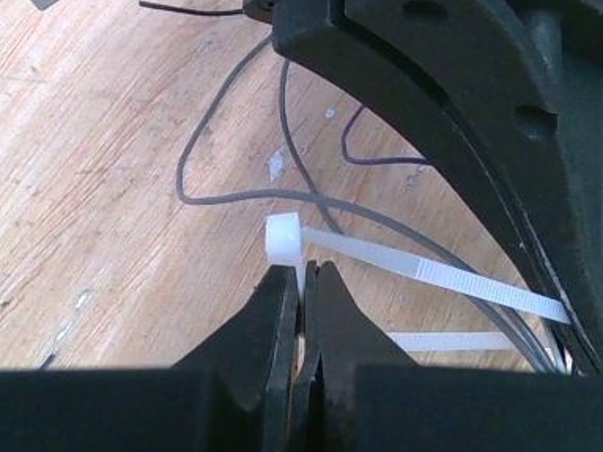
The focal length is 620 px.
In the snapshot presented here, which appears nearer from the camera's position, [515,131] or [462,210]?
[515,131]

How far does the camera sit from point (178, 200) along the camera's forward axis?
0.286 meters

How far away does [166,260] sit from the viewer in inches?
10.74

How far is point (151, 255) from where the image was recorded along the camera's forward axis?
27.6cm

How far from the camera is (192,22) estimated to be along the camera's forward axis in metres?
0.341

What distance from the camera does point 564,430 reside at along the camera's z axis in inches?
1.28

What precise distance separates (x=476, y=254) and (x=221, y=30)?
0.188 meters

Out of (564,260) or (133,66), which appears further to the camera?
(133,66)

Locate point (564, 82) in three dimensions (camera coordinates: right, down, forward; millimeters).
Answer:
(51, -28, 119)

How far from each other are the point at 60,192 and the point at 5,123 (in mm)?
72

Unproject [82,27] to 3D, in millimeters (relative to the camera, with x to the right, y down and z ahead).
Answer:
(-132, -120, 367)

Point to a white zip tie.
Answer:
(425, 274)

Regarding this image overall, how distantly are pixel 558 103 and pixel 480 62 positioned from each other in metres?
0.018

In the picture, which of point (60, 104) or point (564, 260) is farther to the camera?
point (60, 104)

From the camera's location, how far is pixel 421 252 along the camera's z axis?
0.241m

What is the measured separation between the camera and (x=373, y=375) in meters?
0.035

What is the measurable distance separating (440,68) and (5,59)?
0.339 meters

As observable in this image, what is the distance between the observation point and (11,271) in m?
0.294
